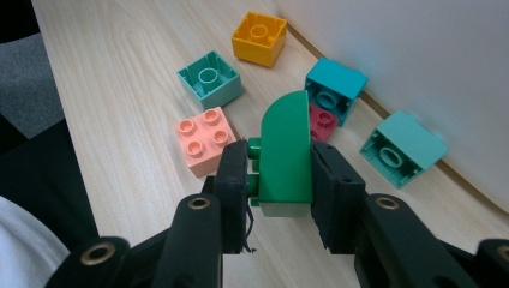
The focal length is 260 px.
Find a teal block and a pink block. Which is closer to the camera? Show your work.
Teal block: pixel (401, 149), depth ≈ 13.0 cm
Pink block: pixel (204, 131), depth ≈ 15.7 cm
Comparison: 13.0 < 15.7
Closer: teal block
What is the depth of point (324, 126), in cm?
16.3
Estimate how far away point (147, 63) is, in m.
0.214
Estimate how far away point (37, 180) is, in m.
0.246
